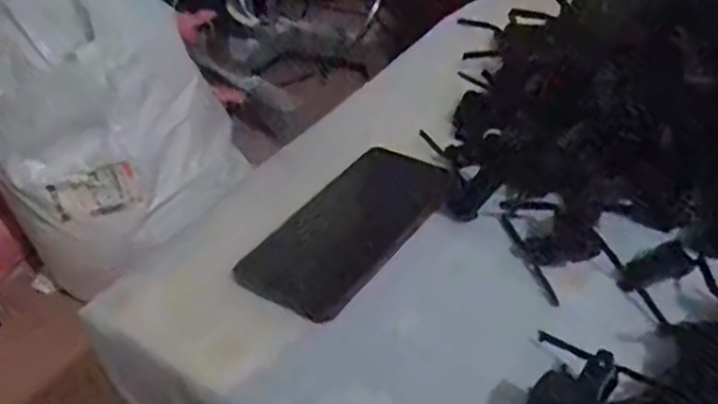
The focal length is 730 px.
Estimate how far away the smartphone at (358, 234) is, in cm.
50.4
